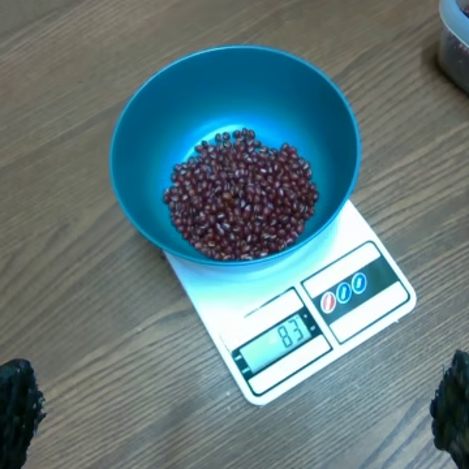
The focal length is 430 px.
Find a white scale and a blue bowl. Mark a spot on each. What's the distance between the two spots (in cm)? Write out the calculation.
White scale: pixel (291, 310), depth ~ 32.4 cm
Blue bowl: pixel (236, 86), depth ~ 33.0 cm
Difference in the image plane ~ 17.9 cm
Depth difference = 33.0 - 32.4 = 0.6 cm
Straight-line distance = sqrt(difference in the image plane**2 + depth difference**2) = sqrt(17.9**2 + 0.6**2) = 17.9 cm
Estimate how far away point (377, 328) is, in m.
0.320
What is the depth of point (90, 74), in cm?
44.3
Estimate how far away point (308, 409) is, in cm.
31.5
